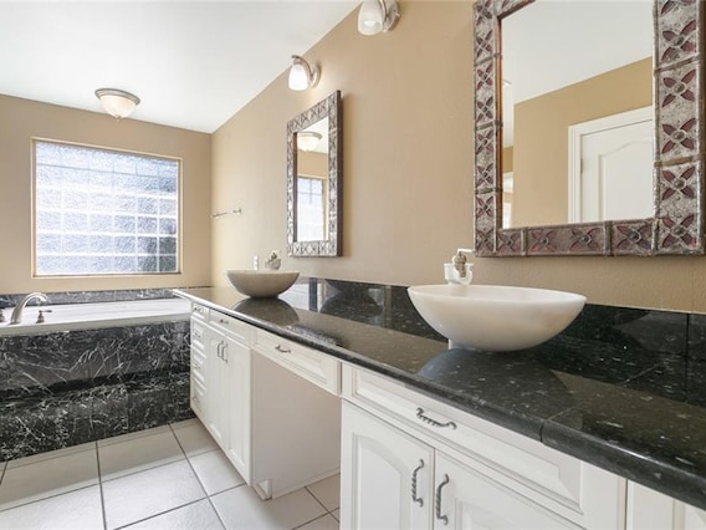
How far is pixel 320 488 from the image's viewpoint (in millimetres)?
1809

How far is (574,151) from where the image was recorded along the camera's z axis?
3.84ft

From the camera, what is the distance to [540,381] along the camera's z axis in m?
0.75

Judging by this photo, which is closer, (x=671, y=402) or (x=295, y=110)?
(x=671, y=402)

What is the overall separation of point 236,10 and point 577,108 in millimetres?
1796

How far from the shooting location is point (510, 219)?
1.33 metres

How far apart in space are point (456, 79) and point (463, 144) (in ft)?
0.88

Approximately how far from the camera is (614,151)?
3.55 feet

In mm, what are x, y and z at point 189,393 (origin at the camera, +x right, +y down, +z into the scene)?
(-1105, 867, 2565)

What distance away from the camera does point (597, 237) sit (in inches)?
43.6

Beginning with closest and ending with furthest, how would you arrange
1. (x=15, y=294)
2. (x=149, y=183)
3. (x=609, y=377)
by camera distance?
(x=609, y=377) < (x=15, y=294) < (x=149, y=183)

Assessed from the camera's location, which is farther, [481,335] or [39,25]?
[39,25]

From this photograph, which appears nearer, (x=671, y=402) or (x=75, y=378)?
(x=671, y=402)

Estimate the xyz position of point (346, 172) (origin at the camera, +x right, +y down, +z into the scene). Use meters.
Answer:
(-0.04, -0.52, 2.16)

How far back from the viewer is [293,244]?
255 centimetres

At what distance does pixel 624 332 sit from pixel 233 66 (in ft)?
8.93

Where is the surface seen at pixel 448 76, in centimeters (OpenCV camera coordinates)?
(38, -76, 156)

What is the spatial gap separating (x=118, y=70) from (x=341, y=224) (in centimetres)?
201

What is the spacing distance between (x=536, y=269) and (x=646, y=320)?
1.12 ft

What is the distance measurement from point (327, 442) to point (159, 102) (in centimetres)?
308

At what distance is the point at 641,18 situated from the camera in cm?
102

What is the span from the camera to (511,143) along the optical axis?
4.40 feet

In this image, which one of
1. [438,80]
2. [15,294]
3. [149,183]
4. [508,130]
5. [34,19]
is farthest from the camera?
[149,183]
